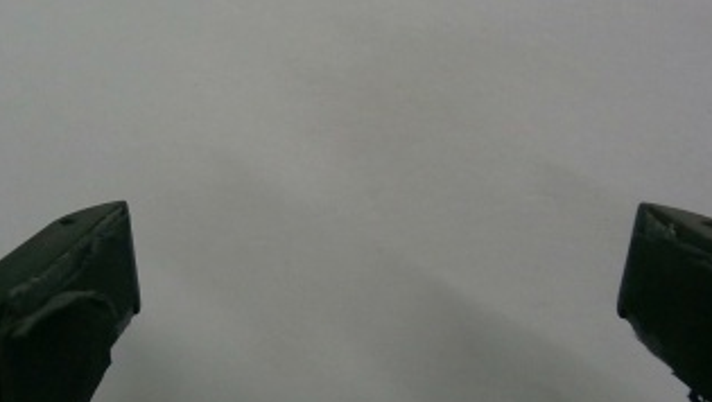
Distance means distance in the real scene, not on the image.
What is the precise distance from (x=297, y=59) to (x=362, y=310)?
93mm

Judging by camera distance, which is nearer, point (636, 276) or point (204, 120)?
point (636, 276)

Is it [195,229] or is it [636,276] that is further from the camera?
[195,229]

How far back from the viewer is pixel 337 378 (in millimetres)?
140

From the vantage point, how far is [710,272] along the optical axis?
0.234ft

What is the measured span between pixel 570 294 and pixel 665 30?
10.1 cm

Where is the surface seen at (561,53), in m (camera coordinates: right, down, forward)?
(0.071, -0.051, 0.173)

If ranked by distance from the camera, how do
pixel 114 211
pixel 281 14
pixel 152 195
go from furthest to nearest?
pixel 281 14 > pixel 152 195 > pixel 114 211

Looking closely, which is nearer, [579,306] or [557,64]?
[579,306]

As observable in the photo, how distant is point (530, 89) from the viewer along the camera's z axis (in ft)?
0.555

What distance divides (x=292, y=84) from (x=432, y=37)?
0.053m

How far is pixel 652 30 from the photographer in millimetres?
174

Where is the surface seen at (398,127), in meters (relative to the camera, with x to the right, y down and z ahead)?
(0.014, -0.025, 0.166)

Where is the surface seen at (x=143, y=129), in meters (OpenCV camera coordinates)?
(-0.076, -0.025, 0.171)

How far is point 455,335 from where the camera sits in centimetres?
14.3

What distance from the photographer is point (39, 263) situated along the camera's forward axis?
0.213 feet

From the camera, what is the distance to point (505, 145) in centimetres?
16.3

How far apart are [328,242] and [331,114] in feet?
0.150

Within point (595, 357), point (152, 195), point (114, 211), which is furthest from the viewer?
point (152, 195)

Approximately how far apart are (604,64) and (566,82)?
0.050 ft

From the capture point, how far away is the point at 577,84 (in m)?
0.169

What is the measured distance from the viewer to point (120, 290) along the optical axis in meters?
0.082
